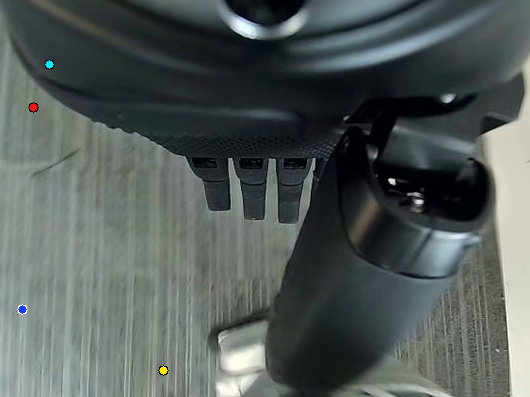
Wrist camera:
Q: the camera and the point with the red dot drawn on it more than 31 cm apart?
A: Yes
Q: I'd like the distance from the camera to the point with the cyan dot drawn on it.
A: 5.9 cm
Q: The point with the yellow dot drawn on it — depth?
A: 55.7 cm
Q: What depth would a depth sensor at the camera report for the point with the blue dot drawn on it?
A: 55.7 cm
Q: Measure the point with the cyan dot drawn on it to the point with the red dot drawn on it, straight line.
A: 66.4 cm
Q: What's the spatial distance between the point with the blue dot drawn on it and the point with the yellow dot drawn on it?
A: 28.9 cm
